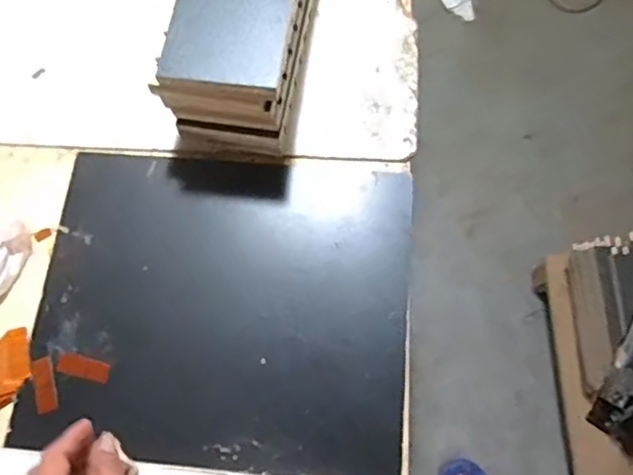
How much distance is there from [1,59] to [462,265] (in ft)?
3.453

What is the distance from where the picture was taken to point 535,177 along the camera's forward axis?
1.516m

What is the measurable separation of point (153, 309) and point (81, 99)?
271 millimetres

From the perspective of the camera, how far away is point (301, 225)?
606 mm

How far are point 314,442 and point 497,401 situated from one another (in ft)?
3.010

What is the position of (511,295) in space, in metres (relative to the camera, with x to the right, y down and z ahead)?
(0.462, 0.139, 1.352)

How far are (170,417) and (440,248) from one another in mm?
966

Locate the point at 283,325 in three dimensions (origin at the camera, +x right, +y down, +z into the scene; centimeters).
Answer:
(-3.4, 9.0, 58.0)

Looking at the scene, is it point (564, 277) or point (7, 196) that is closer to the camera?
point (7, 196)

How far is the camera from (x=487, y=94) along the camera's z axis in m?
1.557

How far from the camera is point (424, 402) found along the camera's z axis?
1367mm

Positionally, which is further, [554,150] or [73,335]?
[554,150]

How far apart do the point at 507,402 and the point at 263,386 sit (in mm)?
942

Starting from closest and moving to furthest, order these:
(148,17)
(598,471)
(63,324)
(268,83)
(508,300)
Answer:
(268,83), (63,324), (148,17), (598,471), (508,300)

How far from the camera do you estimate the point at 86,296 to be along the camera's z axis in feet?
1.938

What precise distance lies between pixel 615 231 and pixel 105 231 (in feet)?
4.098

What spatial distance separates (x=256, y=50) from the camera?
21.11 inches

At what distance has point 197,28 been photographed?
1.787 feet

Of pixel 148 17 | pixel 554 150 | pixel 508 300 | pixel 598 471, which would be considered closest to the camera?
pixel 148 17

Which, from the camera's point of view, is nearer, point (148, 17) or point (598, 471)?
point (148, 17)

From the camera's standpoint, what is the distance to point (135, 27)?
26.43 inches

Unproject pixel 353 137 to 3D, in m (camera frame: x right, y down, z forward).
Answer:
(0.042, -0.112, 0.642)

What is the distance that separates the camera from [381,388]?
554mm
